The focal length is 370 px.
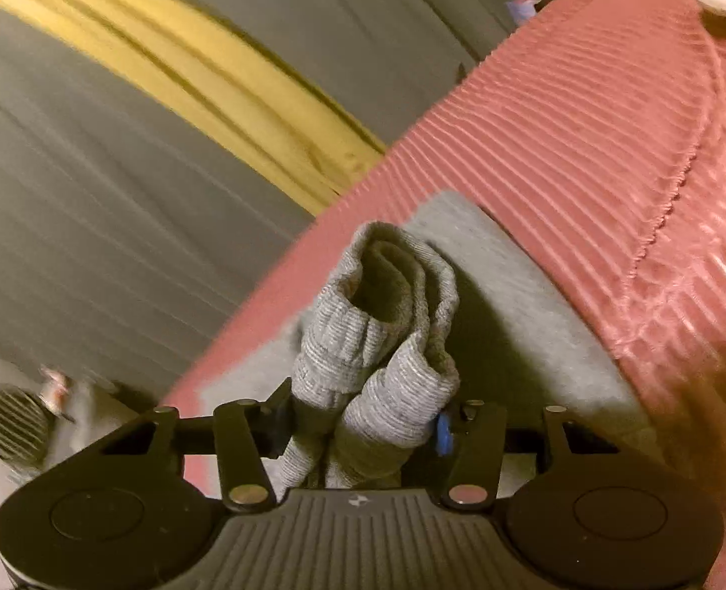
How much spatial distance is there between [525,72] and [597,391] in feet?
1.093

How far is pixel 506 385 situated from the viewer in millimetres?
184

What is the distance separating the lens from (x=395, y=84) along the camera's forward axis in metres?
1.013

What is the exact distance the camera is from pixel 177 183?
3.335 feet

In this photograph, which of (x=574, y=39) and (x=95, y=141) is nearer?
(x=574, y=39)

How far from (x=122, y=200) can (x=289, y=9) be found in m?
0.785

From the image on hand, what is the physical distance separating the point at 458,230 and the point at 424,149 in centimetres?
19.8

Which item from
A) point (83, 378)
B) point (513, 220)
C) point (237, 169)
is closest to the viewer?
point (513, 220)

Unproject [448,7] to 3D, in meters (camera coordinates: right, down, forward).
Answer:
(0.276, -0.911, 0.883)

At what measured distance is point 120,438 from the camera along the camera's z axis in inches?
2.69

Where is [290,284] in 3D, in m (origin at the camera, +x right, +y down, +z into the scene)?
(-0.098, -0.015, 0.491)

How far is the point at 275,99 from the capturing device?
95.2cm

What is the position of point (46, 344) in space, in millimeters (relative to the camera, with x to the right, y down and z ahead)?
(-1463, 232, 1228)

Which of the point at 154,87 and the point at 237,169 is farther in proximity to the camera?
the point at 237,169

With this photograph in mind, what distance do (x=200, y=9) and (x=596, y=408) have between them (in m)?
1.168

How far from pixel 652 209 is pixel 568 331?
10.6cm

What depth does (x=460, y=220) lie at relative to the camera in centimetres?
24.9

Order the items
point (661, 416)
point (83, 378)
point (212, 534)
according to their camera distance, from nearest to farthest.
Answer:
point (212, 534) < point (661, 416) < point (83, 378)

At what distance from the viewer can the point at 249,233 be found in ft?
3.894

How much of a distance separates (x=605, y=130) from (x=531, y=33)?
228 mm

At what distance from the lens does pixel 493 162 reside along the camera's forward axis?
0.983 ft

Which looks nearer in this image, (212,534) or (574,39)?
(212,534)

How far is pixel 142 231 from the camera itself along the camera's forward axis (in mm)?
1077
